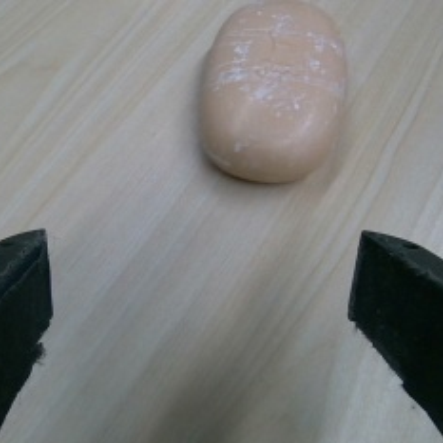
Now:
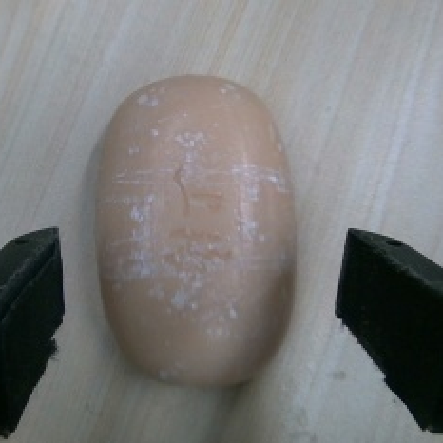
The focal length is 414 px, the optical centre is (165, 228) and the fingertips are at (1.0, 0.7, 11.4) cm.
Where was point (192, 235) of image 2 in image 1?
[274, 62]
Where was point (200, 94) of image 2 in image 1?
[291, 2]
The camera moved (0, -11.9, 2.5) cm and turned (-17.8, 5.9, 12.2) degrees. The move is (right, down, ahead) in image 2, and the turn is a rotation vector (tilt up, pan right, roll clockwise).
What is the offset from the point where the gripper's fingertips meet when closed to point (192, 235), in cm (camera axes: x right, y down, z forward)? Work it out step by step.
In image 1: (274, 62)
Lens distortion: small
With the camera's turn undone = (274, 62) rotated by (17.8, -5.9, -12.2) degrees = (188, -129)
Shift in y = -129 - 235 = -364 px
Pixels from centre = -129 - 228 = -357 px
Depth = (focal length * move down - pixels from centre * move ahead) / shift = (414 * (-11.9) - (-357) * 2.5) / (-364) = (-4926.6 - (-892.5)) / (-364) = -4034.1 / (-364) = 11.1 cm
Right of the camera = (x - centre x) * depth / focal length = (192 - 165) * 11.1 / 414 = 0.7 cm
Down from the camera = (y - centre y) * depth / focal length = (235 - 228) * 11.1 / 414 = 0.2 cm
Offset = (right, down, depth) - fingertips = (0.7, 0.2, 11.1) - (1.0, 0.7, 11.4) = (-0.3, -0.5, -0.3) cm
Is that point where the fingertips would close? yes
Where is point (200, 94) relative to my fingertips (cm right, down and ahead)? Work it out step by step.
In image 1: (291, 2)
Lens distortion: small
With the camera's turn undone = (291, 2) rotated by (17.8, -5.9, -12.2) degrees = (195, -223)
Shift in y = -223 - 94 = -317 px
Pixels from centre = -223 - 228 = -451 px
Depth = (focal length * move down - pixels from centre * move ahead) / shift = (414 * (-11.9) - (-451) * 2.5) / (-317) = (-4926.6 - (-1127.5)) / (-317) = -3799.1 / (-317) = 12.0 cm
Right of the camera = (x - centre x) * depth / focal length = (200 - 165) * 12.0 / 414 = 1.0 cm
Down from the camera = (y - centre y) * depth / focal length = (94 - 228) * 12.0 / 414 = -3.9 cm
Offset = (right, down, depth) - fingertips = (1.0, -3.9, 12.0) - (1.0, 0.7, 11.4) = (0.0, -4.6, 0.6) cm
Is that point where the fingertips would close? no
